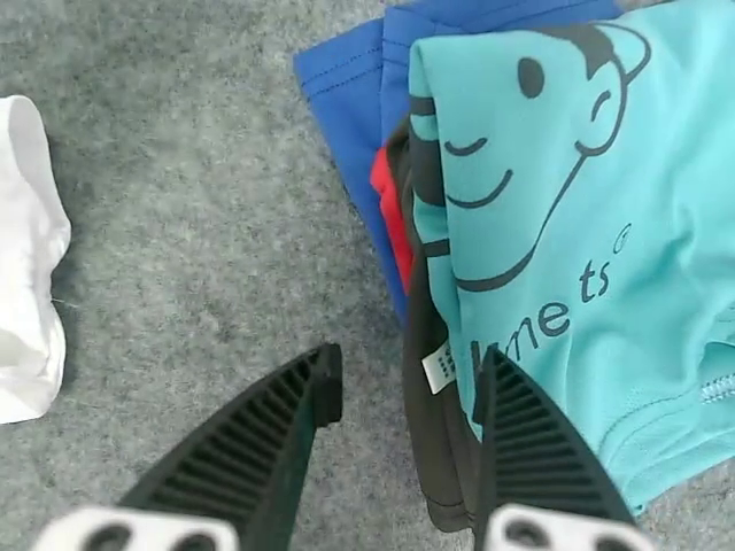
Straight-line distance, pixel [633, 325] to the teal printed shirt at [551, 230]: 5.2 cm.
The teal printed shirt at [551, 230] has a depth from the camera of 15.9 cm.
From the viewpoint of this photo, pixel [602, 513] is 7.9 cm away.
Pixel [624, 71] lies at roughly 15.4 cm from the camera.
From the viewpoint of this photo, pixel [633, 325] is 18.0 cm away.
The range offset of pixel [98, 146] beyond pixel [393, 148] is 3.7 cm.
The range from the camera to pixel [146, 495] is 7.9 cm.
